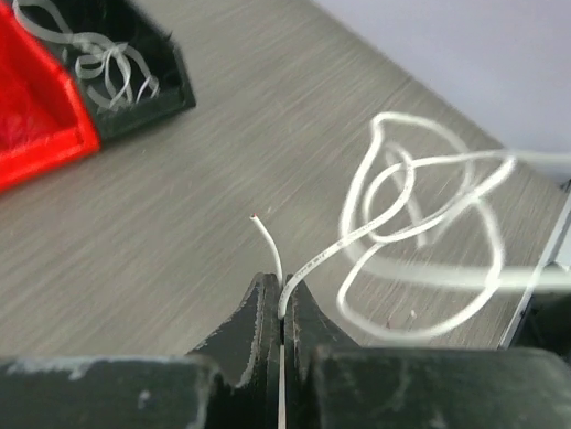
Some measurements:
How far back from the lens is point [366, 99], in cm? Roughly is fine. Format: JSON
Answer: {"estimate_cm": 64}
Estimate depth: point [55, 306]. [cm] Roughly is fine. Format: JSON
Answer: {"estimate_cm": 37}
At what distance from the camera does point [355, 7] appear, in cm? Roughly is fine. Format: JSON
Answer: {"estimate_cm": 73}
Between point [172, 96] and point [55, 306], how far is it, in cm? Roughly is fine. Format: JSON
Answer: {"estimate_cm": 25}
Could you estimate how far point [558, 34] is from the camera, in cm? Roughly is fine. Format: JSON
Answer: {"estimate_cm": 59}
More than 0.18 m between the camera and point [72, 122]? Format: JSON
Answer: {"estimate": true}
